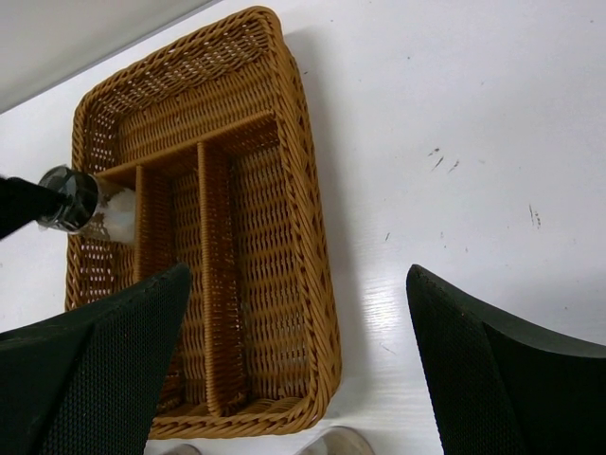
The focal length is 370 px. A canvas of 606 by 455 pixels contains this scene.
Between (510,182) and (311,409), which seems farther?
(510,182)

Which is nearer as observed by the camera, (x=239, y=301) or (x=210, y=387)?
(x=210, y=387)

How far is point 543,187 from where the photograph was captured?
29.4cm

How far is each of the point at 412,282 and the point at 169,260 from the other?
0.329 m

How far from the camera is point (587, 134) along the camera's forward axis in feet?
0.950

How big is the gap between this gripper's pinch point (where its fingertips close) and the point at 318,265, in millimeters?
169

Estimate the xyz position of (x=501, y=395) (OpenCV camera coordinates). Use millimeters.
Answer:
(38, 34, 74)

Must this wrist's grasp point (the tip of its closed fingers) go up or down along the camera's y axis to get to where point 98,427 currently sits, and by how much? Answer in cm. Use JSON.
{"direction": "down", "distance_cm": 2.9}

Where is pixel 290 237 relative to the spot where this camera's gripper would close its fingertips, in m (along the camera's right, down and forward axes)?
(-0.015, -0.007, 0.215)

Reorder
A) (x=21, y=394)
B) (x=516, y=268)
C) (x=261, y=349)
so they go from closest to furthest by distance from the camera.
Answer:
(x=21, y=394), (x=516, y=268), (x=261, y=349)

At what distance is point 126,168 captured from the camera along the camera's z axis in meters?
0.404

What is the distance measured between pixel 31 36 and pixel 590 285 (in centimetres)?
74.4

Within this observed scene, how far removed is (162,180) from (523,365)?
0.420m

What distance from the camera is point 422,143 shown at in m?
0.341

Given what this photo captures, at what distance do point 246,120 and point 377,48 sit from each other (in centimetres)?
15.7

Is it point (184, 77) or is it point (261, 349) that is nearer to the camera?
point (261, 349)

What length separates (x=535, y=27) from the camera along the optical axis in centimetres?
32.2

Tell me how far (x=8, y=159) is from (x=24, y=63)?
0.526 feet

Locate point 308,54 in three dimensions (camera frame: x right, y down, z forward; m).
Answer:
(-0.004, -0.190, 0.414)

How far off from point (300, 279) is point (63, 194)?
241mm

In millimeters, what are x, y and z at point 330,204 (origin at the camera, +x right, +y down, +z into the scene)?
(19, -20, 365)

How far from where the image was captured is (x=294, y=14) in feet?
1.425

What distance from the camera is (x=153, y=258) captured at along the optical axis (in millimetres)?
387

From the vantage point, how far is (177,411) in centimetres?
34.2

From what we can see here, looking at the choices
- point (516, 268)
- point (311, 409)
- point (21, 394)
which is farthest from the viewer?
point (516, 268)

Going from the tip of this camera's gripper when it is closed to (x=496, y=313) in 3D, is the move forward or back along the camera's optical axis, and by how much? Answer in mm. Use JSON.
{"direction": "back", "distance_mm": 55}

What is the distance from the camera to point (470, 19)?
0.347 m
